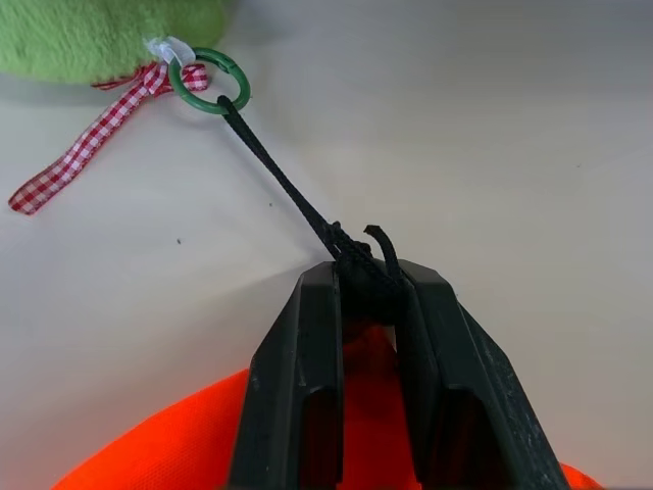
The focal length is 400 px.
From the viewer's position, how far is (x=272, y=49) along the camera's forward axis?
136 millimetres

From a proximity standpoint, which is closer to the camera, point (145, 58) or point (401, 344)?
point (401, 344)

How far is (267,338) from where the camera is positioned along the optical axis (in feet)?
0.230

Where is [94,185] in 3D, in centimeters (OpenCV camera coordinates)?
(-6.5, -1.7, 11.3)

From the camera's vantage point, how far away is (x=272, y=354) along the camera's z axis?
0.220 ft

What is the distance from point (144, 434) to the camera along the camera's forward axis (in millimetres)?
78

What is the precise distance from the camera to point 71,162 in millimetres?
112

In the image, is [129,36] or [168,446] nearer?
[168,446]

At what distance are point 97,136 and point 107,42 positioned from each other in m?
0.025

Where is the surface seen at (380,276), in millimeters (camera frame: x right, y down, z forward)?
(11, 6, 85)

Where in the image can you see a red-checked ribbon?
(82, 162)

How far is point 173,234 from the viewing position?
0.109 metres

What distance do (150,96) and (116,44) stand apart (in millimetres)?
20

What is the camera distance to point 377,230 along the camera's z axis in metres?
0.100

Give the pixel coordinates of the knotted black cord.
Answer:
(291, 190)

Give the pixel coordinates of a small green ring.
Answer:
(208, 86)

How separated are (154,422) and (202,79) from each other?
9.4 cm

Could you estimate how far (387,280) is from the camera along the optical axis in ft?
0.275

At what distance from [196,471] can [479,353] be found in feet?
0.183

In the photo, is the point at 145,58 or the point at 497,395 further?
the point at 145,58
